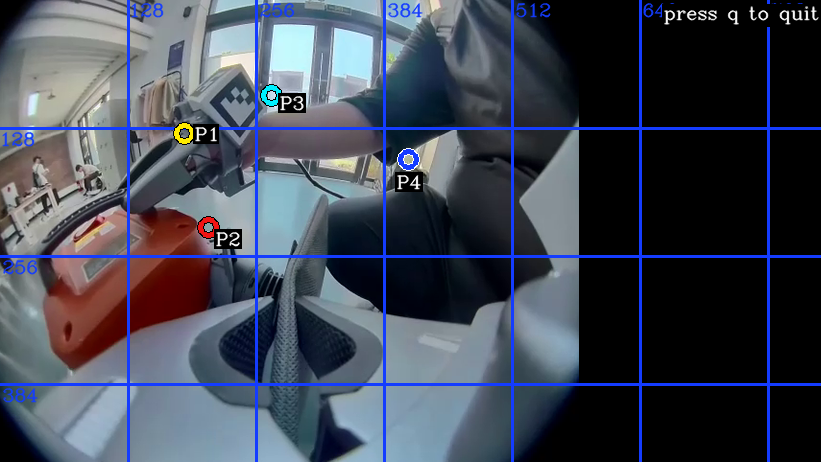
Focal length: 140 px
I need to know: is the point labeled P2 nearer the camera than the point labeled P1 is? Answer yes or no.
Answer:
No
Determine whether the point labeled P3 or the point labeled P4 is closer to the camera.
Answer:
The point labeled P3
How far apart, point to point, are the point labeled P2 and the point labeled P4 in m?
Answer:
Approximately 2.919 meters
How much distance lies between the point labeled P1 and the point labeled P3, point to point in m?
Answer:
Approximately 2.311 meters
